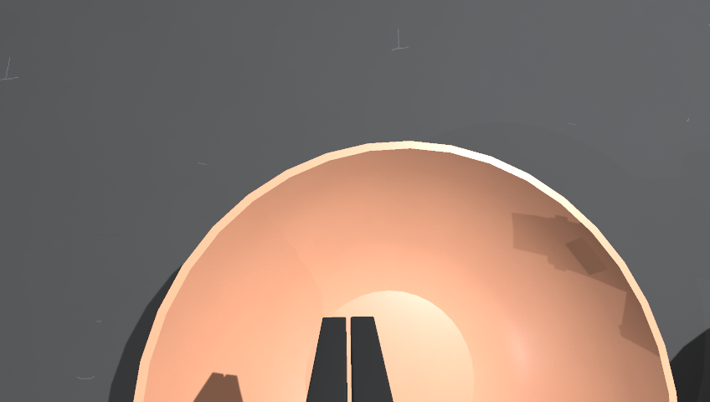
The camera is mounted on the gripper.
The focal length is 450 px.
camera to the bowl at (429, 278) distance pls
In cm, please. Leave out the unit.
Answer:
22
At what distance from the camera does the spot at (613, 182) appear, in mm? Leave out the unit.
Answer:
245
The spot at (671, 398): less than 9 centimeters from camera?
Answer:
no
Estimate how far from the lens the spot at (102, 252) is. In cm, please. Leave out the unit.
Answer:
21
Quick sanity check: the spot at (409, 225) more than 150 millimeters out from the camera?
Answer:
yes
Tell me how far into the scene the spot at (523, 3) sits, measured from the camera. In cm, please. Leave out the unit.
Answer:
27
